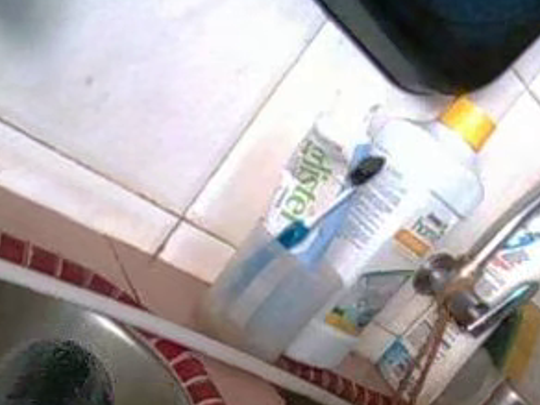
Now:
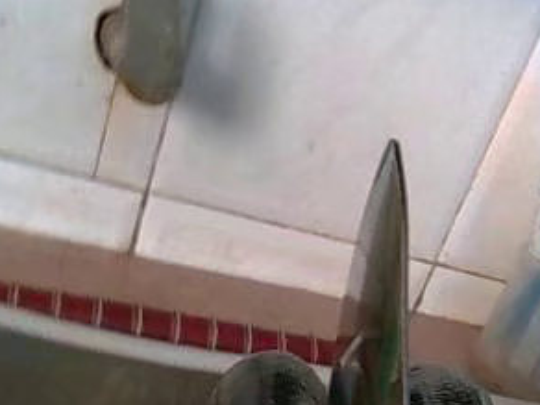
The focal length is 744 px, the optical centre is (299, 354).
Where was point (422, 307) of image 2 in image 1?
[163, 254]
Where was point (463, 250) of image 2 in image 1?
[209, 212]
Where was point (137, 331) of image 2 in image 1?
out of view
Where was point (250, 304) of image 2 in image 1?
[3, 211]
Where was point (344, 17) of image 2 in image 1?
out of view
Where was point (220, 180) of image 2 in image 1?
out of view
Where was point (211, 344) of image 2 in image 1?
out of view
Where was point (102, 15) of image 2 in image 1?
out of view
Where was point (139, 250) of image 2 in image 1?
out of view
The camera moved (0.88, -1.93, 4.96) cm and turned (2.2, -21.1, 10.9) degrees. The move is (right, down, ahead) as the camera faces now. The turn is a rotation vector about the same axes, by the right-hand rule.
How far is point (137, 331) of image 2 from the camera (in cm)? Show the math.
Match in image 1: out of view, so can't triangulate
Depth ≈ 34.9 cm
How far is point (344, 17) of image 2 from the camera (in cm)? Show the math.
Match in image 1: out of view, so can't triangulate
Depth ≈ 38.3 cm
